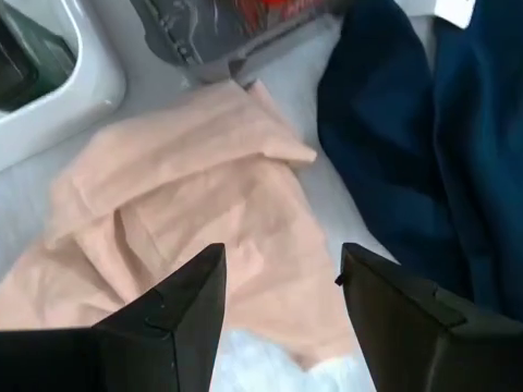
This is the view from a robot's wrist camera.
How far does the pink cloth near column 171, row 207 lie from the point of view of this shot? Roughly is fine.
22 cm
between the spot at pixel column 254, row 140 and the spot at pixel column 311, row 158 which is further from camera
the spot at pixel column 311, row 158
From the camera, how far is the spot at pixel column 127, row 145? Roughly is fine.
20 cm
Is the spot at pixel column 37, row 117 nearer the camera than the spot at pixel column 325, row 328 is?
yep
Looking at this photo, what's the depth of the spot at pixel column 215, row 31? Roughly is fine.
17 cm
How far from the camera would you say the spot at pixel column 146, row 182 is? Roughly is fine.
20 cm
